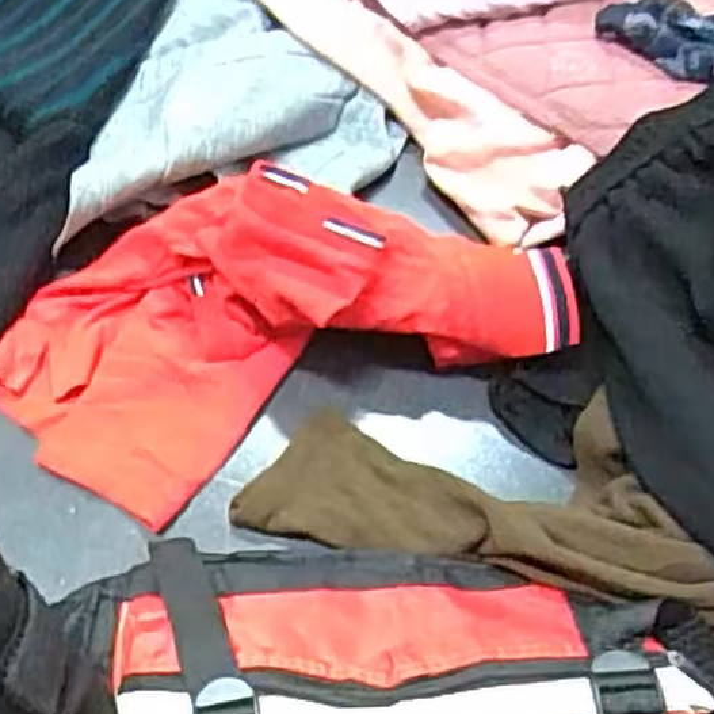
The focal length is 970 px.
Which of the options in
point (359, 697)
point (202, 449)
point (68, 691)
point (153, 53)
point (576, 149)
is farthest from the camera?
point (153, 53)

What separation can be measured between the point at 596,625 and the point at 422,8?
1.534 feet

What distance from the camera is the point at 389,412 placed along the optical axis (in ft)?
2.041

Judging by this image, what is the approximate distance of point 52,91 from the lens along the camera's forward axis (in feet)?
2.332

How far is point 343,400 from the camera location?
0.621m

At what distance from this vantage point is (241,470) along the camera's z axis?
0.579 metres

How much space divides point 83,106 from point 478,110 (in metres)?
0.290

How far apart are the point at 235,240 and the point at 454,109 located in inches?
8.97

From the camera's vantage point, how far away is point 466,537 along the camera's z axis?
0.547 m

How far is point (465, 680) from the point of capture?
46.6 cm

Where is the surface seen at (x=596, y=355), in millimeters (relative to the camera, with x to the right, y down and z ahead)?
(146, -1, 603)

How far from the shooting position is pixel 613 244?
605 millimetres

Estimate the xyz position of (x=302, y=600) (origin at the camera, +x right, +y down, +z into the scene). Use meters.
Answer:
(-0.028, 0.127, 0.507)

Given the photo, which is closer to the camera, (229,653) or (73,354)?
(229,653)

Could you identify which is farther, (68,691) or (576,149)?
(576,149)

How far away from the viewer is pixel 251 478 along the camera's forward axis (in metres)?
0.577

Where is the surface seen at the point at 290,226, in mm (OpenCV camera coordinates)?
(-39, -76, 566)

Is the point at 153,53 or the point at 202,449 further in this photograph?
the point at 153,53

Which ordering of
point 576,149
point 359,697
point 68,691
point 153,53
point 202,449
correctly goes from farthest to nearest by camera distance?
point 153,53 > point 576,149 > point 202,449 > point 359,697 > point 68,691

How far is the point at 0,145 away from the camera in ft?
2.239

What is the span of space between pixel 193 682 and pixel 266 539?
112mm

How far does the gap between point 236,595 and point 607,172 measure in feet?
1.162

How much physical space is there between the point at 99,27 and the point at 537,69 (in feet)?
1.117
